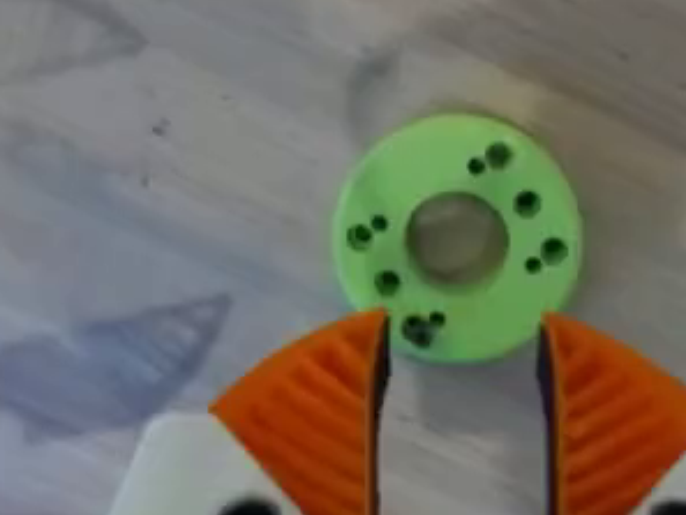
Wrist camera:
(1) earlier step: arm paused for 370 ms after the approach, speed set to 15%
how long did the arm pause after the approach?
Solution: 370 ms
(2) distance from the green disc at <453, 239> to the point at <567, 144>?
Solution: 5.4 centimetres.
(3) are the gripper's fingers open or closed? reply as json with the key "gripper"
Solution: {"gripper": "open"}
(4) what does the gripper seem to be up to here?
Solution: picking up or placing a ring
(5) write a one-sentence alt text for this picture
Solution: A green ring with small holes lies on a pale, wood-grained surface in front of two orange gripper fingers.
